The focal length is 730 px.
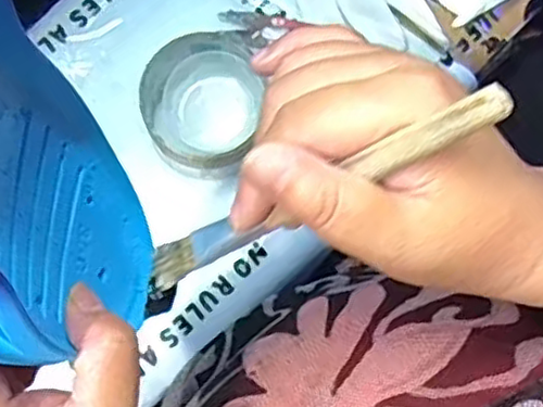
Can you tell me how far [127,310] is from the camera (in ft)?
1.00

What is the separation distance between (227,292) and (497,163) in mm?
269

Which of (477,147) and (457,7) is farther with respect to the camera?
(457,7)

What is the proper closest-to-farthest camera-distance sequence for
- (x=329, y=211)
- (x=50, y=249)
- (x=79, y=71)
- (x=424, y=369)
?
(x=329, y=211) → (x=50, y=249) → (x=424, y=369) → (x=79, y=71)

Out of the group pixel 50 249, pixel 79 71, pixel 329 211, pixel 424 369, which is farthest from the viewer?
pixel 79 71

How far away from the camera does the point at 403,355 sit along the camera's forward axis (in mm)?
318

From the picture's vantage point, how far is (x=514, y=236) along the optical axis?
24.9 cm

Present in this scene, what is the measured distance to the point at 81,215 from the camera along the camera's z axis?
27.7 centimetres

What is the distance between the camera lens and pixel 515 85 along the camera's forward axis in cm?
56.3

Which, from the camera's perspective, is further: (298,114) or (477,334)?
(477,334)

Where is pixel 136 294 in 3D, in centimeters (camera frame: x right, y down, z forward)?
(-5.8, 3.9, 30.7)

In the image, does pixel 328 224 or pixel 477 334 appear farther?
pixel 477 334

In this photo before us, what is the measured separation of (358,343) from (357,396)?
3.0 cm

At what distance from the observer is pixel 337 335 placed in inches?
13.52

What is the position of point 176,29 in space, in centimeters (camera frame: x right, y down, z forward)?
(-6.8, -12.3, 51.8)

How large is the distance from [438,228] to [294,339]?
0.14 m

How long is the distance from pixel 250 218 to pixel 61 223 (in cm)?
7.1

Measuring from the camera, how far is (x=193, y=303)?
481 mm

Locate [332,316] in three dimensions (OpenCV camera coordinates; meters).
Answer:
(0.030, 0.056, 0.357)

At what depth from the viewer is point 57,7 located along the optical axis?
51.1cm

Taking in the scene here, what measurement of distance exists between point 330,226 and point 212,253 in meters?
0.07

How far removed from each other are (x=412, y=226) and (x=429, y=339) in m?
0.11

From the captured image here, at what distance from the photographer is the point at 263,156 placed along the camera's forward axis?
0.736ft
